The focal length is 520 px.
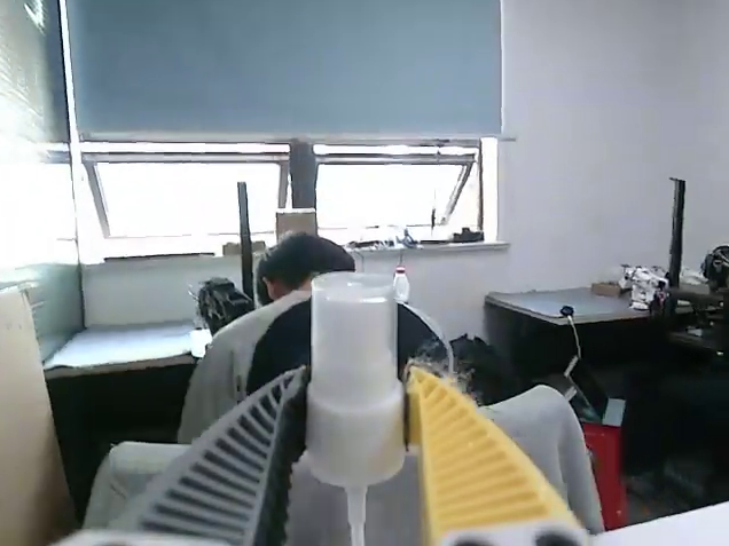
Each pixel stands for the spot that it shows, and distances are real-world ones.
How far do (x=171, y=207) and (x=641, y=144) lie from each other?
2512mm

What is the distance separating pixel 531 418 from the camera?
0.605m

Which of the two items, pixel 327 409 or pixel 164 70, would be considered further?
pixel 164 70

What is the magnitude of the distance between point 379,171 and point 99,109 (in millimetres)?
1250

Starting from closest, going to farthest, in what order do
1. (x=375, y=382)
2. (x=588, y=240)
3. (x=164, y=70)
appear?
(x=375, y=382) < (x=164, y=70) < (x=588, y=240)

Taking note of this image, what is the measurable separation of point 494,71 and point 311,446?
2675 mm

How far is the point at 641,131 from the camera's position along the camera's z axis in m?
2.881

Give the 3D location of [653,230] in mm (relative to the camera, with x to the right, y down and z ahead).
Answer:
(1673, -245, 2993)

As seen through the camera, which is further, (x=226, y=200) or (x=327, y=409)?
(x=226, y=200)

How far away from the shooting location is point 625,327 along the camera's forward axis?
2.437 m

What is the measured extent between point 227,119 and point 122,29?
1.643ft

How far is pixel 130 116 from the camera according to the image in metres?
2.099

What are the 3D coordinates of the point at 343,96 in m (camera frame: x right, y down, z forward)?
(-0.095, -0.793, 2.327)

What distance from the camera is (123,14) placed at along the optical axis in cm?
200.7

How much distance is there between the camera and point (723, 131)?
9.673 ft

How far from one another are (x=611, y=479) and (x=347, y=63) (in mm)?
1966

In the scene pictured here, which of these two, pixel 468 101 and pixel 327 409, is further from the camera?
pixel 468 101

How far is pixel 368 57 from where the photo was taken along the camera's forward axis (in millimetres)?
2321

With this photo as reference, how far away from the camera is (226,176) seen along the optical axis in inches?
92.36

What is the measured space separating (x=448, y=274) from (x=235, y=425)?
2.682 meters

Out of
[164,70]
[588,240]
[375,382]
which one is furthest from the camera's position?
[588,240]

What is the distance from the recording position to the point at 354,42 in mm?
2287

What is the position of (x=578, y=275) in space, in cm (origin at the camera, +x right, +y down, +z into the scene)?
(121.1, 1.3, 293.1)
